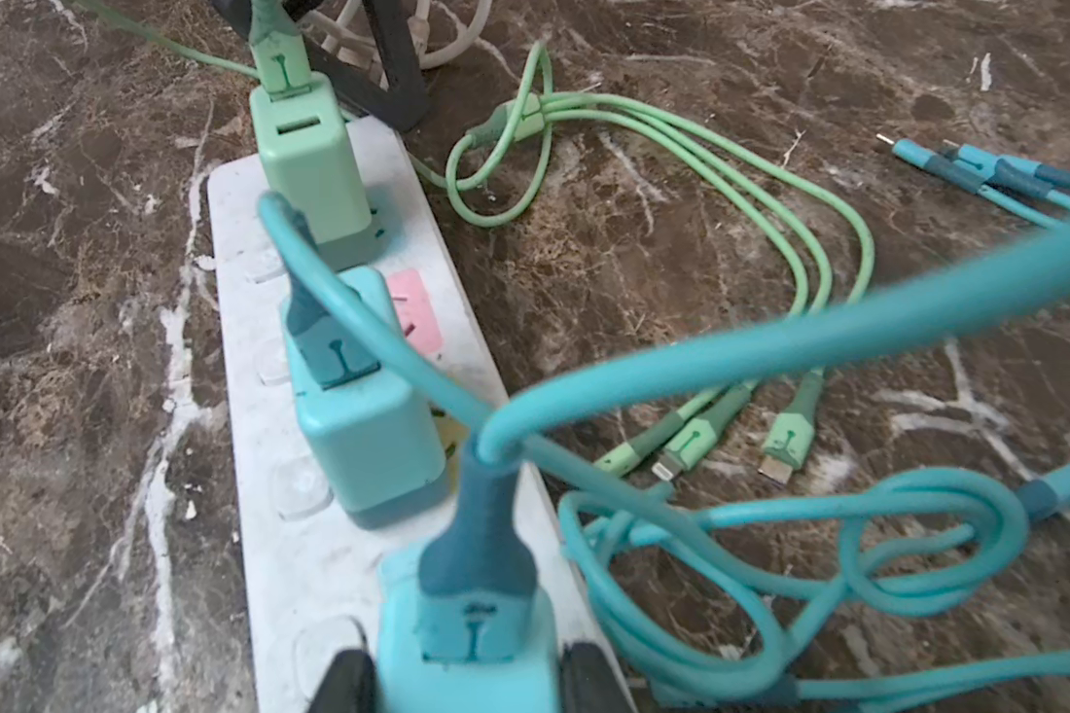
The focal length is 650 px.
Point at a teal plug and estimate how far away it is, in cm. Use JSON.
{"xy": [474, 564], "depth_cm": 7.5}
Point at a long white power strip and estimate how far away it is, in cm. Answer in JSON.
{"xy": [311, 555], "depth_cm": 16.3}
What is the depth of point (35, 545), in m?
0.209
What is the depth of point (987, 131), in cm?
25.8
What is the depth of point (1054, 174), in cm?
23.0
